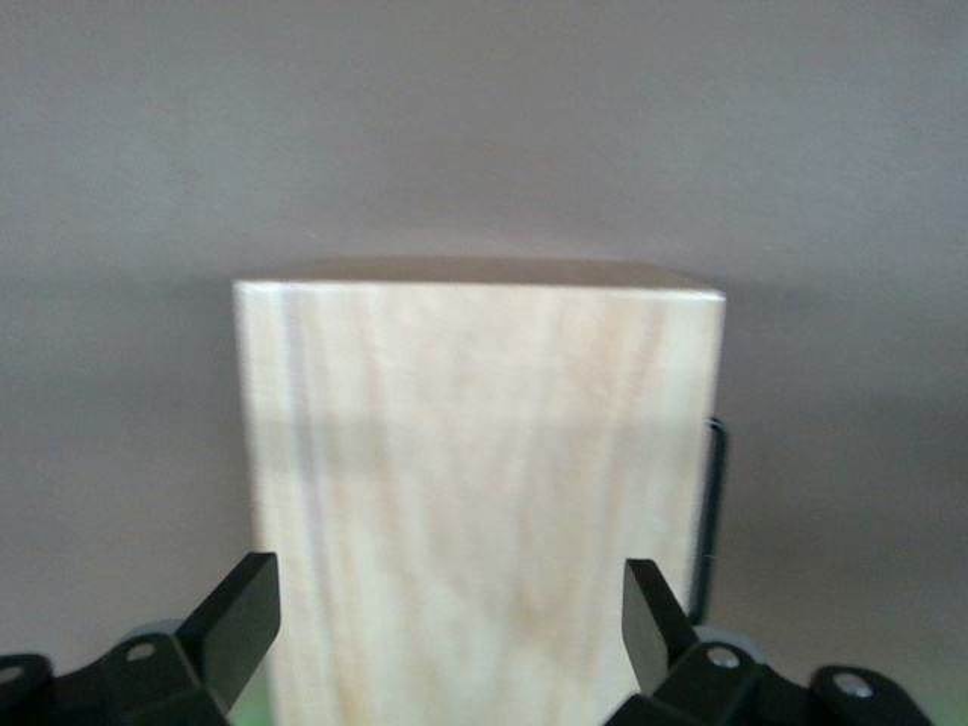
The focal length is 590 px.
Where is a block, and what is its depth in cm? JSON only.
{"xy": [475, 431], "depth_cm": 33.0}
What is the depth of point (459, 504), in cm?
34.1
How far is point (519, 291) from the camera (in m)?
0.31
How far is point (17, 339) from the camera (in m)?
0.54
